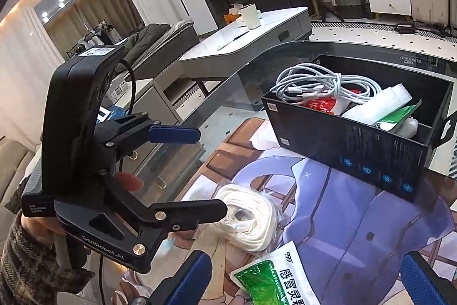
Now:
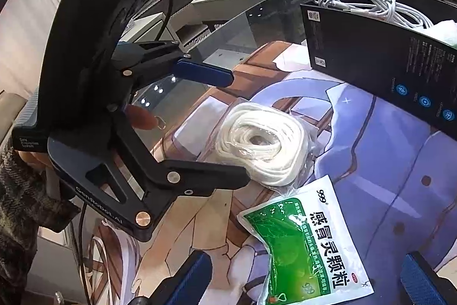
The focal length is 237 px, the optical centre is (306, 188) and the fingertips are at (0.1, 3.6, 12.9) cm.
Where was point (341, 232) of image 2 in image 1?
[303, 282]
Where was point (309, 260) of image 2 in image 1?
[280, 303]
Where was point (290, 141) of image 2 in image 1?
[262, 217]
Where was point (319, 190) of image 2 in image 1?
[286, 252]
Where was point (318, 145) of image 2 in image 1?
[285, 216]
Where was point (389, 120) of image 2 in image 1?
[341, 188]
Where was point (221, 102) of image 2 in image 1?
[211, 180]
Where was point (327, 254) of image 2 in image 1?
[292, 298]
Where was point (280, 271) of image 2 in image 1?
out of view
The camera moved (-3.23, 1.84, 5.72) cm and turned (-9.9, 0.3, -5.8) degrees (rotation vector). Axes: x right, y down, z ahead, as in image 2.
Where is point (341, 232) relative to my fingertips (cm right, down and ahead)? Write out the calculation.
In image 1: (303, 282)
Lens distortion: small
Corrected for the turn = (303, 282) rotated by (9.9, -0.3, 5.8) degrees = (295, 237)
Shift in x = 295 - 341 = -46 px
Pixels from centre = 295 - 306 = -11 px
Depth = (focal length · move right - pixels from centre · move ahead) / shift = (237 · (-3.23) - (-11) · 5.72) / (-46) = (-765.51 - (-62.92)) / (-46) = -702.59 / (-46) = 15.3 cm
Right of the camera = (x - centre x) · depth / focal length = (341 - 306) · 15.3 / 237 = 2.3 cm
Down from the camera = (y - centre y) · depth / focal length = (232 - 188) · 15.3 / 237 = 2.8 cm
From the fingertips = (right, down, depth) - fingertips = (2.3, 2.8, 15.3) - (0.1, 3.6, 12.9) = (2.2, -0.8, 2.4) cm
Would the fingertips close on that exact spot? no
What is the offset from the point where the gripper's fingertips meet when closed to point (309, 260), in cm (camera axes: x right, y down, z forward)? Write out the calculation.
In image 1: (280, 303)
Lens distortion: too large to triangulate
Depth by eye ≈ 13.4 cm
Right of the camera = (x - centre x) · depth / focal length = (309 - 306) · 13.4 / 237 = 0.2 cm
Down from the camera = (y - centre y) · depth / focal length = (260 - 188) · 13.4 / 237 = 4.1 cm
From the fingertips = (right, down, depth) - fingertips = (0.2, 4.1, 13.4) - (0.1, 3.6, 12.9) = (0.1, 0.5, 0.5) cm
Would the fingertips close on that exact spot? yes
